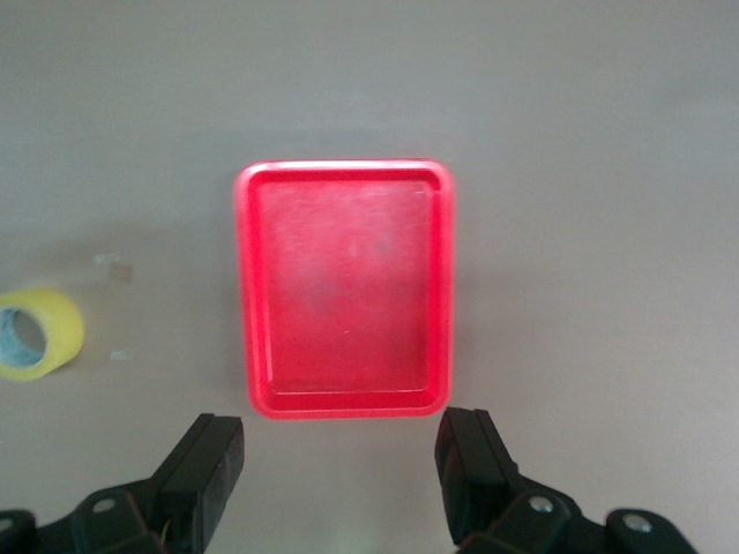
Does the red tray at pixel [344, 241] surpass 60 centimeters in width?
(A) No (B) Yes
(A)

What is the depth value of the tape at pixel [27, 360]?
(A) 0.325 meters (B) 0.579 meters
(B)

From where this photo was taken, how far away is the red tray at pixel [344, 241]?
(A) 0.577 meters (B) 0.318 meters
(A)

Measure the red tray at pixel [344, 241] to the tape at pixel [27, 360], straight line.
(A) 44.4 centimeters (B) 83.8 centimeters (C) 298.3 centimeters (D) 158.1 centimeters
(A)

